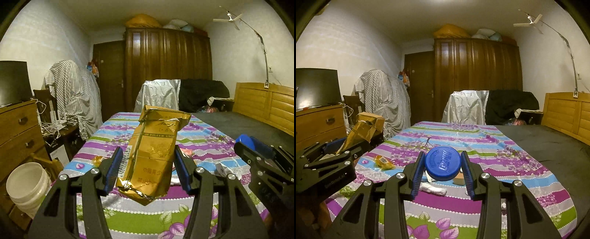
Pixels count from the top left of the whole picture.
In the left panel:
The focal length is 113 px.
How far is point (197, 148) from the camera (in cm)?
55.3
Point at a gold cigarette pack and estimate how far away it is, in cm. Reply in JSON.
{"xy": [152, 156], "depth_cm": 9.6}
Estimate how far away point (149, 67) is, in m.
2.007
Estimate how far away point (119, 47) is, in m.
2.258
